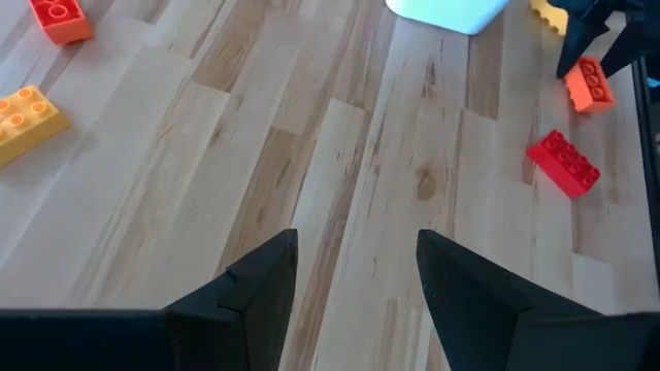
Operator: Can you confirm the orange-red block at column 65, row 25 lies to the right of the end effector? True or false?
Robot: false
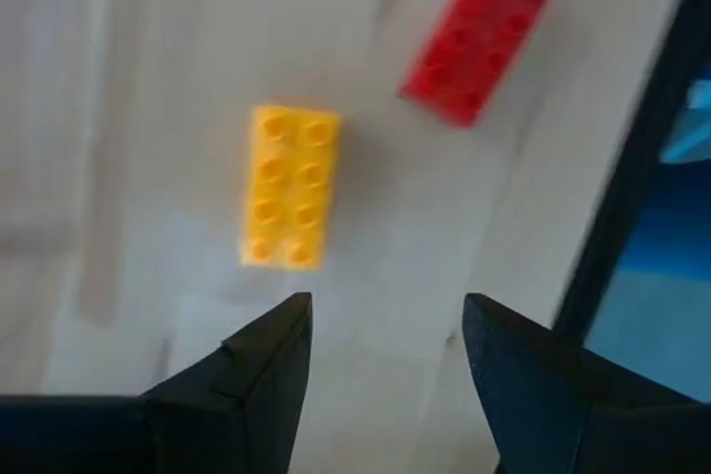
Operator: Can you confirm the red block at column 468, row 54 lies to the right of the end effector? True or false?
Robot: true
